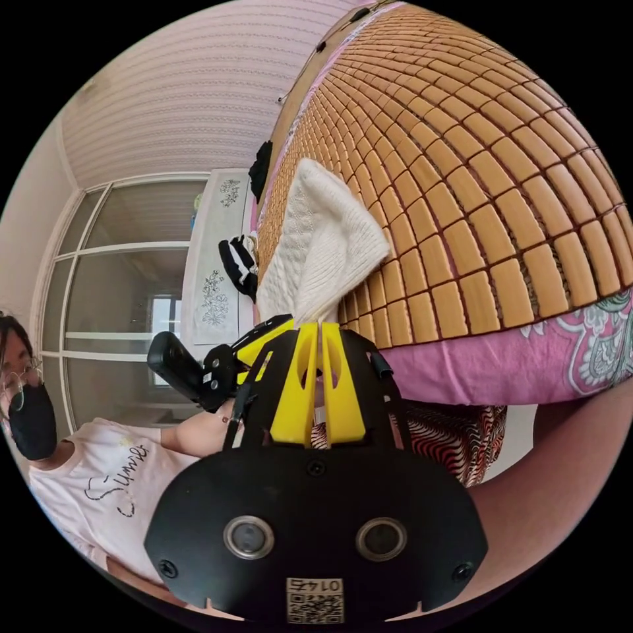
camera-to-surface at (x=207, y=203) distance (mm) = 1398
nearer the camera, the surface at (x=462, y=230) or the surface at (x=405, y=368) = surface at (x=462, y=230)
the surface at (x=217, y=333) depth value (mm) = 1297
